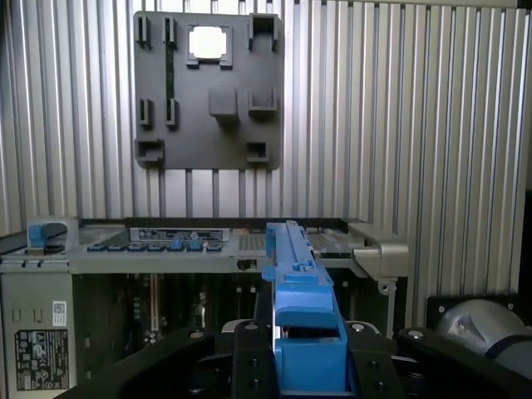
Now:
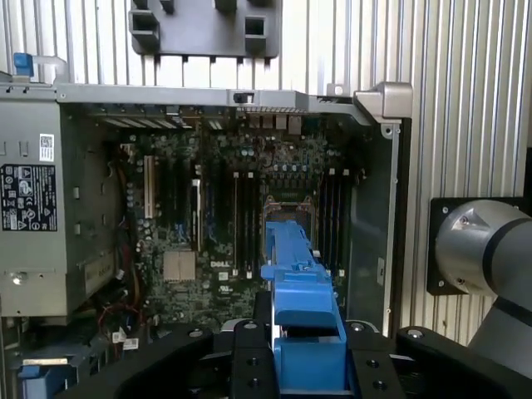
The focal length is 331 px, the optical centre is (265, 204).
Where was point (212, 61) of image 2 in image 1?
[215, 172]
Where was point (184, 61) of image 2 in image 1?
[187, 172]
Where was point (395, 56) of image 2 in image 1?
[394, 163]
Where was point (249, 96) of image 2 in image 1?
[252, 263]
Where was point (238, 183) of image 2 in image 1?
[241, 294]
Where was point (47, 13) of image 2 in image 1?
[56, 133]
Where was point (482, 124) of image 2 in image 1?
[478, 225]
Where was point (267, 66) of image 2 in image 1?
[268, 175]
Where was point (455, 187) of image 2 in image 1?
[452, 285]
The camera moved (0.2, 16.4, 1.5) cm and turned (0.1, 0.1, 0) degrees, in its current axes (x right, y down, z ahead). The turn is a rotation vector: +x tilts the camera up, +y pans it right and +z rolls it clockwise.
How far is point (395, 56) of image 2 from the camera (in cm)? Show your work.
Match in image 1: (394, 163)
Lens distortion: small
Corrected for the turn = (394, 163) rotated by (-0.1, -0.1, 0) degrees = (393, 164)
Disparity in y = 164 - 56 = 108 px
Pixels from centre = 164 - 204 = -40 px
Depth = (focal length × move down - pixels from centre × move ahead) / disparity = (331 × 16.4 - (-40) × 1.5) / 108 = (5428.4 - (-60)) / 108 = 5488.4 / 108 = 50.8 cm
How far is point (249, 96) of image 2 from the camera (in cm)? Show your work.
Match in image 1: (252, 263)
Lens distortion: small
Corrected for the turn = (252, 263) rotated by (-0.1, -0.1, 0) degrees = (251, 264)
Disparity in y = 264 - 96 = 168 px
Pixels from centre = 264 - 204 = 60 px
Depth = (focal length × move down - pixels from centre × move ahead) / disparity = (331 × 16.4 - 60 × 1.5) / 168 = (5428.4 - 90) / 168 = 5338.4 / 168 = 31.8 cm
